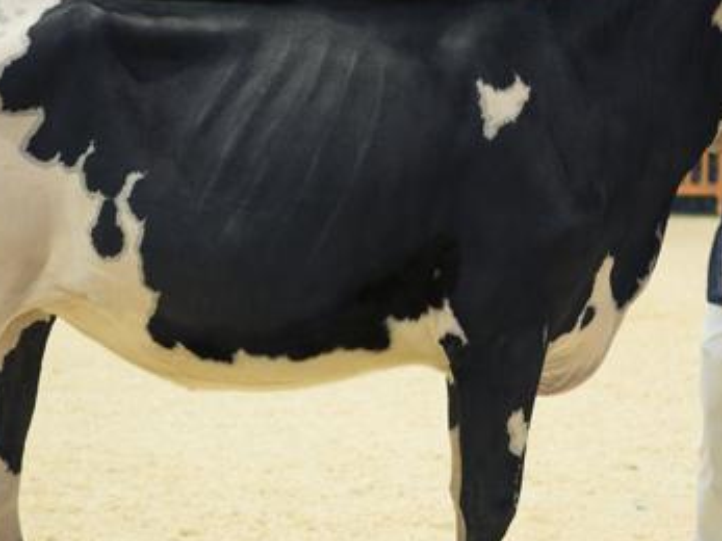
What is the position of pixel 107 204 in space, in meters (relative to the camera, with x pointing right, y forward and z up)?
(-0.66, 4.72, 0.17)

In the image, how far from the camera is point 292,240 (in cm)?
467

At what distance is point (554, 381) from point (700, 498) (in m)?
1.10

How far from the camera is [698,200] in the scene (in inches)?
983

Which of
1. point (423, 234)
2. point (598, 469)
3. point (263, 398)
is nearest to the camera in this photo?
point (423, 234)

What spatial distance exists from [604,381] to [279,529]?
409 cm

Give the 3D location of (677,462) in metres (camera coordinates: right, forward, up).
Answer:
(1.48, 8.58, -0.90)

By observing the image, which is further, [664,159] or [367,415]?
[367,415]

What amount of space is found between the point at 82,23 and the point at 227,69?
0.41 metres

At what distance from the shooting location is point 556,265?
186 inches

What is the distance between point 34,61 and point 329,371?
1132 mm

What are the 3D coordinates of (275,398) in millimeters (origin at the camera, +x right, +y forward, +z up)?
(-481, 10275, -721)

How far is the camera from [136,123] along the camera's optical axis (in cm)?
477

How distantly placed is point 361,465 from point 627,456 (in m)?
1.28

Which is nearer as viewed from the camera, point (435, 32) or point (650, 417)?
point (435, 32)

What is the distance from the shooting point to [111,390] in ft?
34.4

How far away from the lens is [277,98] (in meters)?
4.76

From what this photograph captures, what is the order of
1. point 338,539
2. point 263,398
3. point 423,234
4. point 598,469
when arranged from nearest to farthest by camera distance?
point 423,234, point 338,539, point 598,469, point 263,398

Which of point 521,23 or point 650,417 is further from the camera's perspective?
point 650,417

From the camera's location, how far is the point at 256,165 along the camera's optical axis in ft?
15.4

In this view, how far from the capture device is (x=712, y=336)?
5.99 meters

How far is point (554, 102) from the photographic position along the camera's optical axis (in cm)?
485

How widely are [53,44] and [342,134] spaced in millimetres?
806
